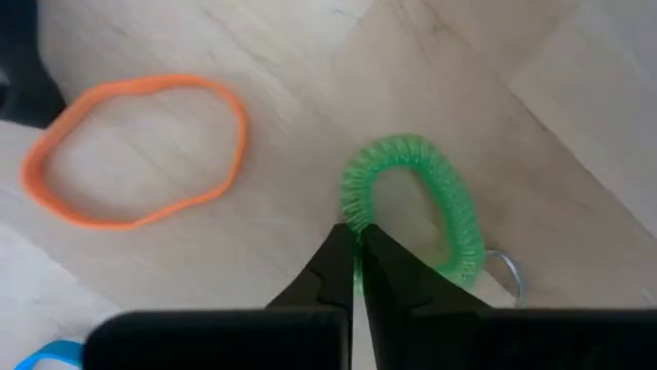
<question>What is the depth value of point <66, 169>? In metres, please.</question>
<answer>0.102</answer>
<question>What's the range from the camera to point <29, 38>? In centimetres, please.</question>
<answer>9.0</answer>
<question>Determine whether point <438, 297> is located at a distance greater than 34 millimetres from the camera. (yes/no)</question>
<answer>yes</answer>
